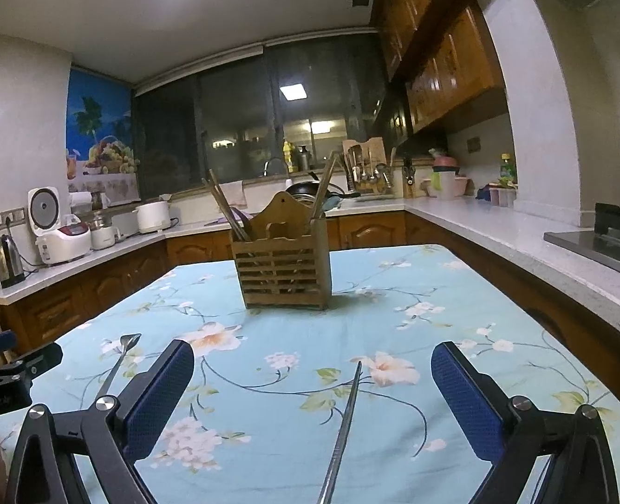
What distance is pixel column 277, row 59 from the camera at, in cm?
I'd estimate 196.6 centimetres.
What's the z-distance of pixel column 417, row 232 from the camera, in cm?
120.0 centimetres or so.
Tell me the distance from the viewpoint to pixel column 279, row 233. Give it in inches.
I'd say 18.0 inches.
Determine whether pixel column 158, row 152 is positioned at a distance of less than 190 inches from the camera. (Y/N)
Y
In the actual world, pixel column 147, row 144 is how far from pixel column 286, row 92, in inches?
It's about 53.3 inches.
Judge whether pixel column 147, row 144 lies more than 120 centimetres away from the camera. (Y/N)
Y
